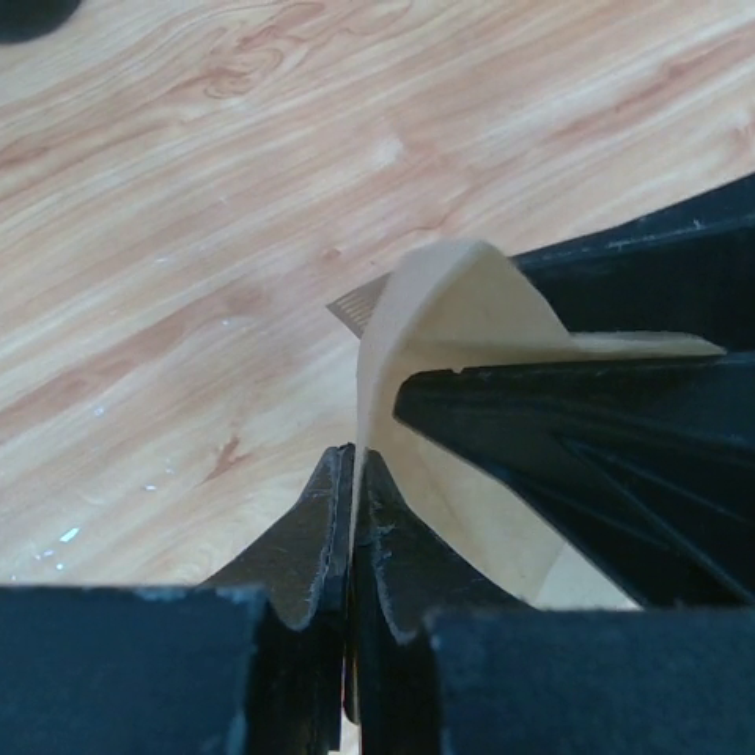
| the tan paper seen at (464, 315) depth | 0.126 metres. |
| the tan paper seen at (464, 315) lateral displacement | 0.021 metres right. |
